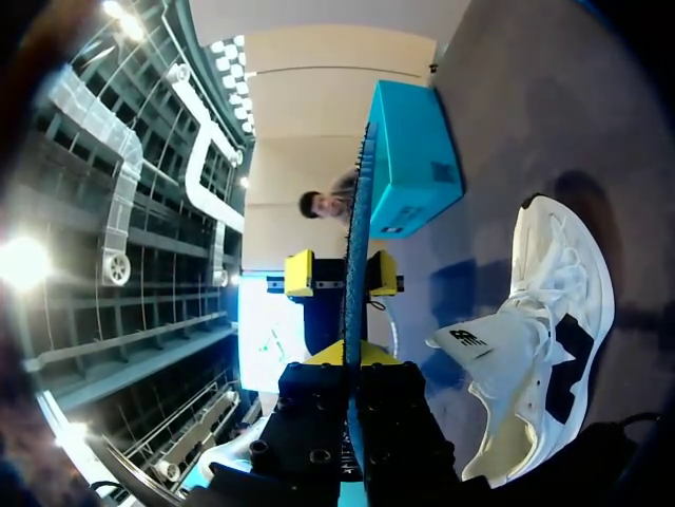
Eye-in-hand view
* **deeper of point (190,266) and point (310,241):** point (190,266)
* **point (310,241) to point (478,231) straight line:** 1.78 metres
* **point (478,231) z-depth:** 0.32 metres
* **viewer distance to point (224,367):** 5.51 metres
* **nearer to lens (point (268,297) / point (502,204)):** point (502,204)
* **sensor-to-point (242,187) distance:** 5.48 metres
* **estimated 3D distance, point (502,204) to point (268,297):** 1.82 metres
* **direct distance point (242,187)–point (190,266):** 2.62 metres
